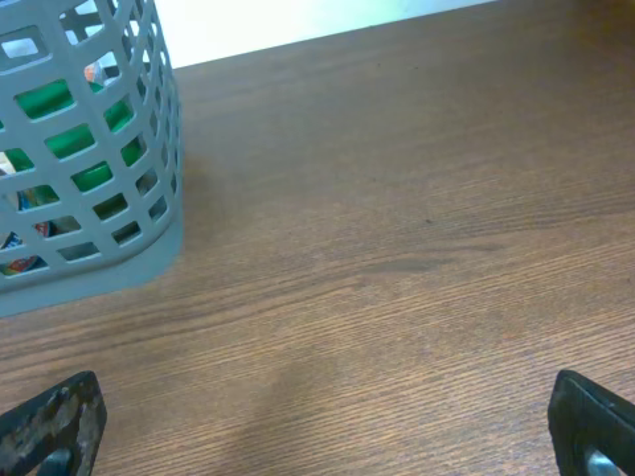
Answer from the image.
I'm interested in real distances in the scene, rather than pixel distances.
Please determine how far apart point column 250, row 44 and point column 7, row 427 are. Answer: The distance is about 57.5 cm.
Find the depth of point column 250, row 44. Answer: The depth is 56.6 cm.
Between point column 414, row 21 and point column 132, row 425, how far is it? Answer: 57.3 cm
Are the camera and point column 576, row 253 less than 20 cm apart? Answer: no
Is point column 7, row 427 at a shallower depth than point column 414, row 21? Answer: yes
what depth is point column 525, row 118 at Answer: It's roughly 38.9 cm from the lens.
